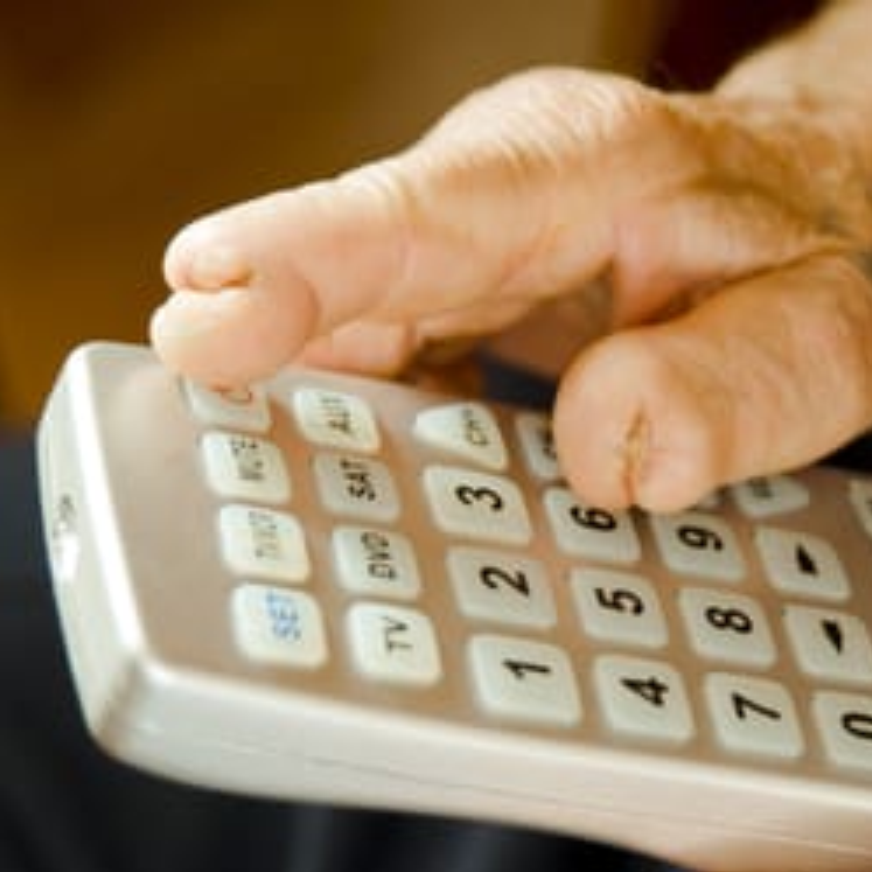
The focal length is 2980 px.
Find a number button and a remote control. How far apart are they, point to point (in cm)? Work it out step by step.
Number button: at (523, 681), depth ≈ 47.6 cm
Remote control: at (565, 639), depth ≈ 49.2 cm
Gap in the image plane ≈ 0.9 cm
Depth gap = 49.2 − 47.6 = 1.6 cm
Distance = √(gap in the image plane² + depth gap²) = √(0.9² + 1.6²) = 1.8 cm
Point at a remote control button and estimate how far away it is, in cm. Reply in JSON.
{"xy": [502, 590], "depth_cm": 49.2}
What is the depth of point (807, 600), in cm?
52.8
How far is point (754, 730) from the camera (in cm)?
49.2
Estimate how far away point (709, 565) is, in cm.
52.3
